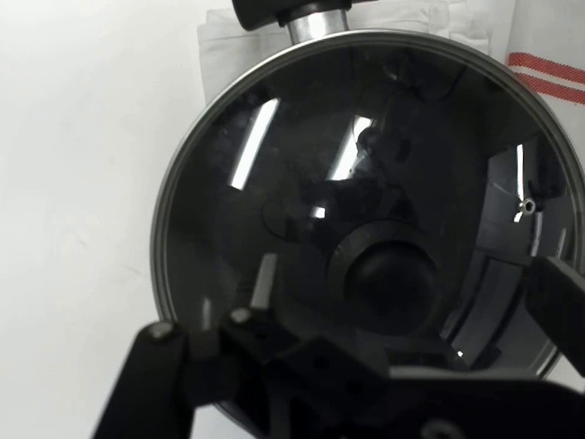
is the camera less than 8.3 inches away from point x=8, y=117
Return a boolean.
False
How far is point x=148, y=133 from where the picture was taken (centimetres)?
~36.3 centimetres.
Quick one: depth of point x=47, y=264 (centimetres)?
~38.1 centimetres.
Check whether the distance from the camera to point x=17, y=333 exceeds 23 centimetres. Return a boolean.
True
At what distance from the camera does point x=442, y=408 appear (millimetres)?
~83 millimetres.
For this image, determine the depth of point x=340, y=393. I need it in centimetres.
~8.4 centimetres.
